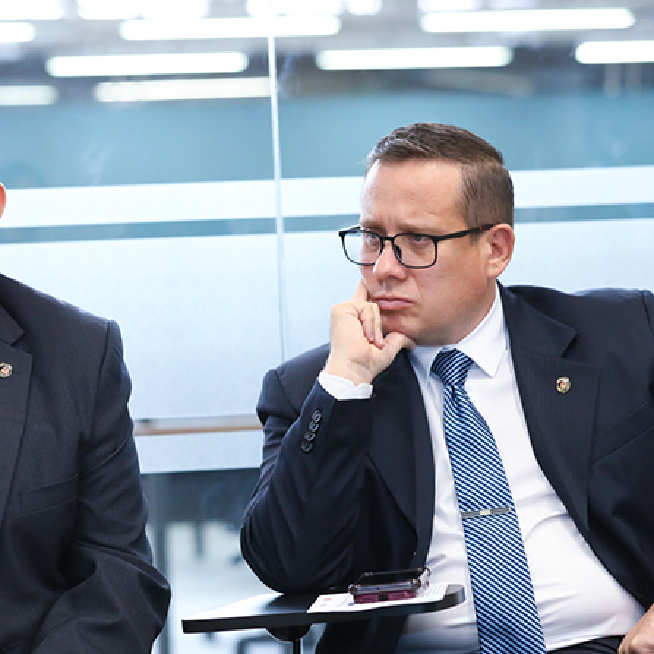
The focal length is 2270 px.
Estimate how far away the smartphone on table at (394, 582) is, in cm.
381.8
